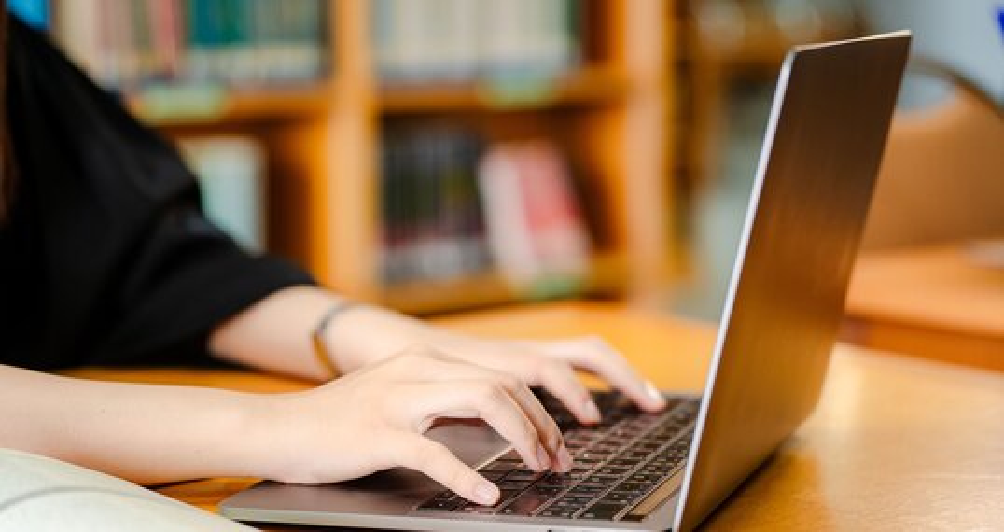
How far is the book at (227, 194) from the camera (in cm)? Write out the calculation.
Edge pixels: (252, 137), (252, 253)
Actual size ~ 20.2 cm
Size in pixels = 253 - 137 = 116 px
Focal length ~ 1490 px
Distance = focal length * actual size / size in pixels = 1490 * 20.2 / 116 = 259.5 cm
